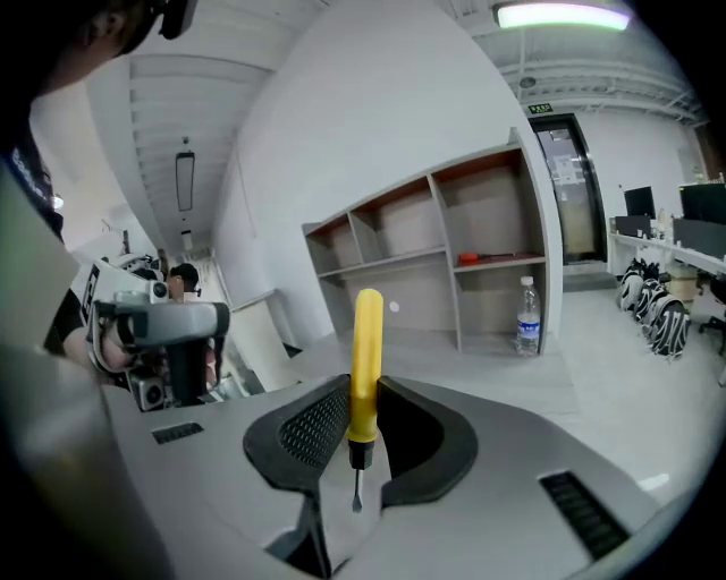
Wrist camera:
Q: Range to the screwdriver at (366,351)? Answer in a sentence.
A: I'd estimate 4.1 in.
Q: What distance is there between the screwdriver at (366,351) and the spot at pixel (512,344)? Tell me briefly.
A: approx 23.1 in
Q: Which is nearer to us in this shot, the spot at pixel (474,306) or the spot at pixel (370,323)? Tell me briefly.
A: Looks like the spot at pixel (370,323).
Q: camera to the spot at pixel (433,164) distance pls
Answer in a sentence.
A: It's roughly 18.7 in from the lens.
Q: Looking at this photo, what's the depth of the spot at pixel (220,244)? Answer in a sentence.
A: It's about 100.4 in away.
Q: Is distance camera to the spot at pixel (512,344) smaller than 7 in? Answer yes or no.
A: No
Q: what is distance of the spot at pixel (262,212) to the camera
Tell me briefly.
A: Looks like 49.2 in.
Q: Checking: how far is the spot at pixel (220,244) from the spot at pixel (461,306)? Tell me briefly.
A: About 146.3 in apart.
